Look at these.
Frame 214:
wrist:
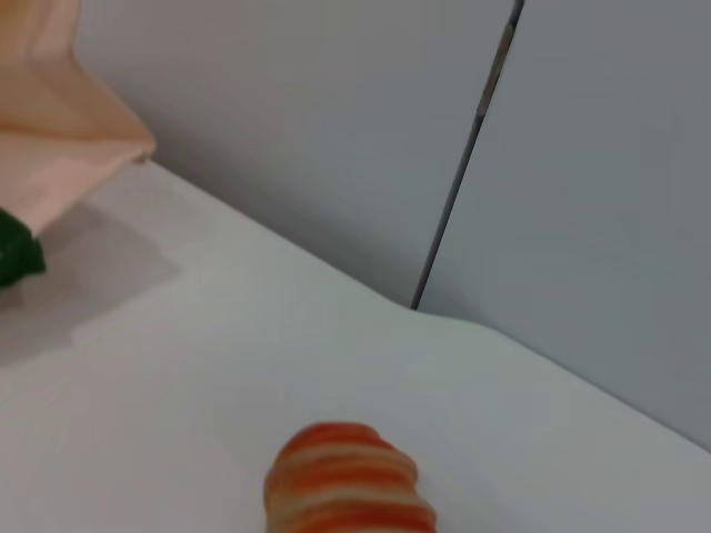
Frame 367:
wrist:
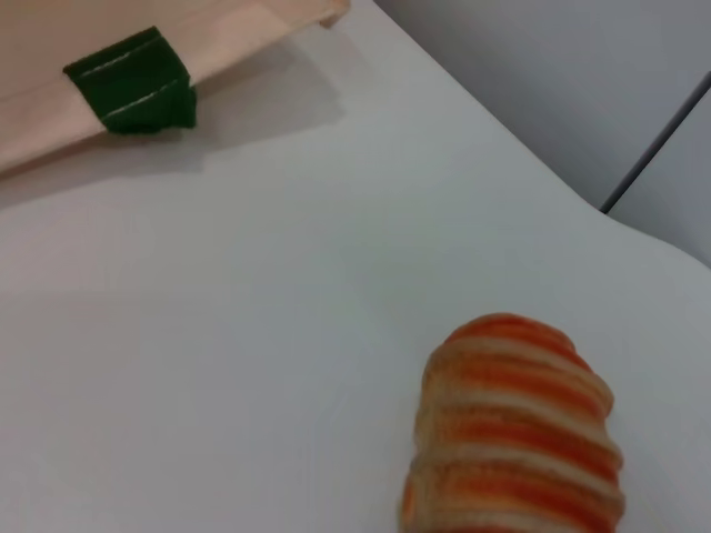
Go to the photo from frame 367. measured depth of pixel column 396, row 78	34 cm
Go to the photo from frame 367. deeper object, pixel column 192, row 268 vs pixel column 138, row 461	pixel column 192, row 268
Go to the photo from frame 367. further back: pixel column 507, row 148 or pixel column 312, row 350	pixel column 507, row 148
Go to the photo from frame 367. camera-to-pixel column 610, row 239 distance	30 cm
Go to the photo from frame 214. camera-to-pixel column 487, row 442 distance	32 cm
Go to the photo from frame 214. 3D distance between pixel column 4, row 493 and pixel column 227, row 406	9 cm
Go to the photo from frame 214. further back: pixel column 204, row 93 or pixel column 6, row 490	pixel column 204, row 93
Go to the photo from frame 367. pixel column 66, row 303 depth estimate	23 cm
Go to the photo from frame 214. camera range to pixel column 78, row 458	27 cm
